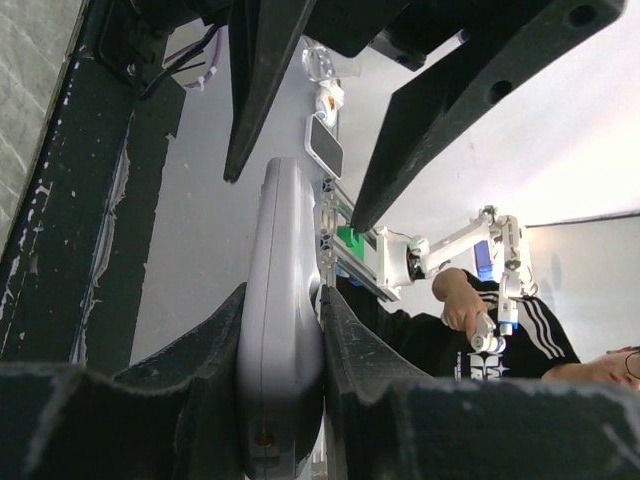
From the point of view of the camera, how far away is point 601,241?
2.183 meters

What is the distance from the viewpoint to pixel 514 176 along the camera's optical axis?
64.79 inches

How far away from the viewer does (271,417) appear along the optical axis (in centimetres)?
9.6

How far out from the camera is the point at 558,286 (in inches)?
88.04

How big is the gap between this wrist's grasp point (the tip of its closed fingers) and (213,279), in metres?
0.366

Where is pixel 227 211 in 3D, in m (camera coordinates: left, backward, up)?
(0.117, -0.539, 0.036)

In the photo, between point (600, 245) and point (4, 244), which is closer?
point (4, 244)

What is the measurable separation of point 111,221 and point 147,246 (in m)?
0.046

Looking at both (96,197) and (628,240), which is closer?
(96,197)

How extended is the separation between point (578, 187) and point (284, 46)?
1.929 m

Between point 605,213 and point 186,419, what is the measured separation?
2379 mm

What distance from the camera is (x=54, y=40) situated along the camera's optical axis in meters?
0.351

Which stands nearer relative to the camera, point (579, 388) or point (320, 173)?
point (579, 388)

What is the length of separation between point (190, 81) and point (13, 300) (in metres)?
0.312

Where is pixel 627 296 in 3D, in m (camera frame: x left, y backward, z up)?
(-1.467, -2.080, -0.270)

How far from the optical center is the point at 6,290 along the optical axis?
29.3 centimetres

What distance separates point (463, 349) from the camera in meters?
1.018

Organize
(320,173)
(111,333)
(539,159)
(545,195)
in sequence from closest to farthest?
(111,333) < (320,173) < (539,159) < (545,195)

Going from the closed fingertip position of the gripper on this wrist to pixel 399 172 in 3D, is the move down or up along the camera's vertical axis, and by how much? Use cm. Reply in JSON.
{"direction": "up", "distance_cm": 4.6}

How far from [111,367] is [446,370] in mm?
848

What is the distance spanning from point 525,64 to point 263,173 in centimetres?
50.5

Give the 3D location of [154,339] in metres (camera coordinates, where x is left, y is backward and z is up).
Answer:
(0.158, -0.406, -0.095)

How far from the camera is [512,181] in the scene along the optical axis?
1.689 m

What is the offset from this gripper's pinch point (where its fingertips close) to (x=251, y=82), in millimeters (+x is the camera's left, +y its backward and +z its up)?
(14, -4, 74)

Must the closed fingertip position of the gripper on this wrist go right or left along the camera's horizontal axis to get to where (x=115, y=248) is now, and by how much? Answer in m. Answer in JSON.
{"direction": "left", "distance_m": 0.171}

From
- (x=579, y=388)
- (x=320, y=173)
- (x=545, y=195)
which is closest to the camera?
(x=579, y=388)

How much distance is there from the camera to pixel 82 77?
0.370 metres
